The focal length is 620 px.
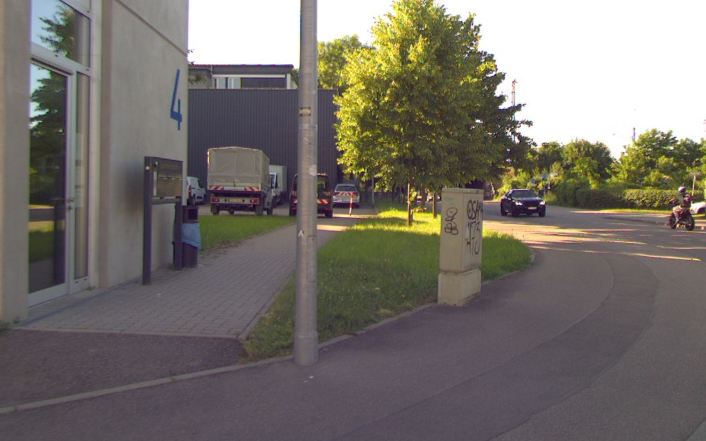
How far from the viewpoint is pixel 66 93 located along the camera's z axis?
6.88 m

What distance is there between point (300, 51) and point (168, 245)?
589 centimetres

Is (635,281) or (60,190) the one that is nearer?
(60,190)

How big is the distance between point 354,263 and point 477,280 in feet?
8.87

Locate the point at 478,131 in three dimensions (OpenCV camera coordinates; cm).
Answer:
(405, -277, 1984)

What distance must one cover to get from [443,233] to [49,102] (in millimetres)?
4739

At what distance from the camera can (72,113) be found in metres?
7.08

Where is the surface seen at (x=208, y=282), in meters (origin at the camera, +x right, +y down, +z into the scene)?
(-1.86, 0.76, 8.07)

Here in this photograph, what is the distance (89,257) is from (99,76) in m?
2.13

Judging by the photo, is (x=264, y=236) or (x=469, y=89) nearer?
(x=264, y=236)

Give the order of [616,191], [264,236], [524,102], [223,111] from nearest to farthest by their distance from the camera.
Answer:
1. [264,236]
2. [524,102]
3. [223,111]
4. [616,191]

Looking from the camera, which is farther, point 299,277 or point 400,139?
point 400,139

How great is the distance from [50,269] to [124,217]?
210 cm

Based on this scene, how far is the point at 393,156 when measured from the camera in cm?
1848

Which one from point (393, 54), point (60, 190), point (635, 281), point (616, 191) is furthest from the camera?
point (616, 191)

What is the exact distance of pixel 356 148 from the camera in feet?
61.6

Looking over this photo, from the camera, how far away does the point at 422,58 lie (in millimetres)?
17688

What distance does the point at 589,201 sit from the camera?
54.2 meters

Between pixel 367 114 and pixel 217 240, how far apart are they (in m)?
7.75

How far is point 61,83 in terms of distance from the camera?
8207 millimetres

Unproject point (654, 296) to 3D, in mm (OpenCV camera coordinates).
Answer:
(4032, 969, 8359)

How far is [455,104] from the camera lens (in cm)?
1774

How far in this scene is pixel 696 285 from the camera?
9399 millimetres
